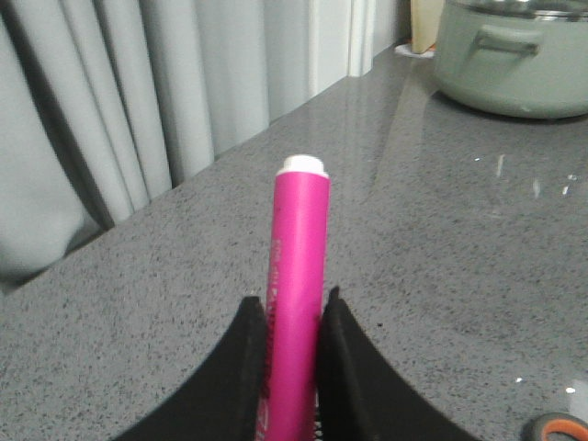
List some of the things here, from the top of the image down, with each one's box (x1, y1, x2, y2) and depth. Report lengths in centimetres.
- green cooking pot: [435, 0, 588, 119], 53.0 cm
- gray curtain: [0, 0, 395, 287], 40.0 cm

